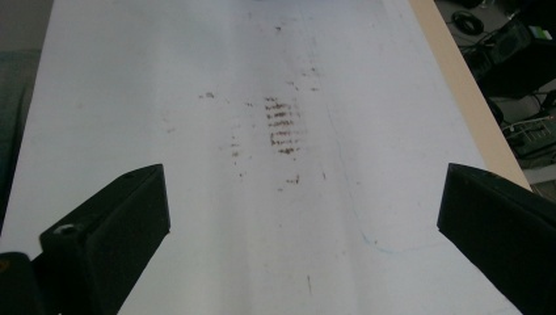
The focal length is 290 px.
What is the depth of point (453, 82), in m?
0.448
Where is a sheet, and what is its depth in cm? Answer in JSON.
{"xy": [197, 217], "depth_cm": 25.6}
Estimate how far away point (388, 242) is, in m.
0.290
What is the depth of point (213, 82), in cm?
31.9
